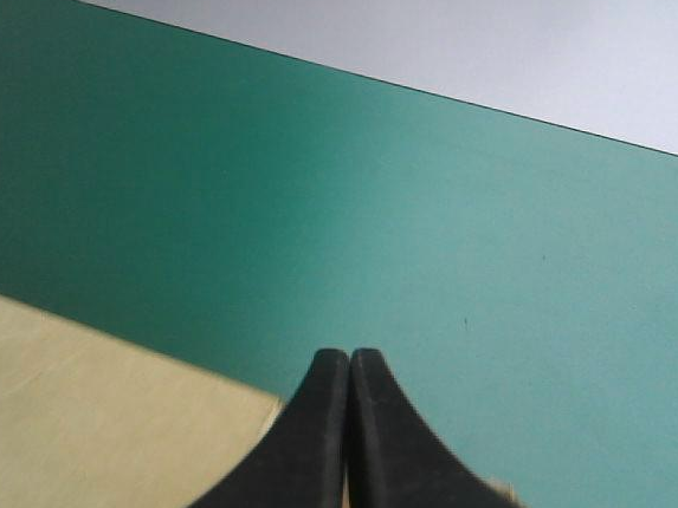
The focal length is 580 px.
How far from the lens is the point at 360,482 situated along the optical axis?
9.0 centimetres

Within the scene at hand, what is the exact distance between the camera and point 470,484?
0.244ft

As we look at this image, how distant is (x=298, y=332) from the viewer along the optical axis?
47.4cm

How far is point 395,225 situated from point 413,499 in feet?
1.472

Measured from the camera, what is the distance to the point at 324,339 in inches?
18.59

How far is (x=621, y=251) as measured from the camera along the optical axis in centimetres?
49.3

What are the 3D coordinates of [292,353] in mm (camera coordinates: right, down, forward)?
(-37, 79, 466)

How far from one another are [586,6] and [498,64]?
93 mm

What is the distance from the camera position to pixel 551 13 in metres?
0.559

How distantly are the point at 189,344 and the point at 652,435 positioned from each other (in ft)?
1.146

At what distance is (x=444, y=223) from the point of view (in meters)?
0.510

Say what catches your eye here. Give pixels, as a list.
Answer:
- box (82, 430)

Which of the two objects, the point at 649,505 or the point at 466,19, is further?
the point at 466,19

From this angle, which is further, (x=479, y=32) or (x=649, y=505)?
(x=479, y=32)

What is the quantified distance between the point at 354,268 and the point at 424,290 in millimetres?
61

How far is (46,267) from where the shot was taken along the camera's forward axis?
48.6cm

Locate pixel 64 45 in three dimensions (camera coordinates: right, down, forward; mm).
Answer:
(-288, -219, 614)
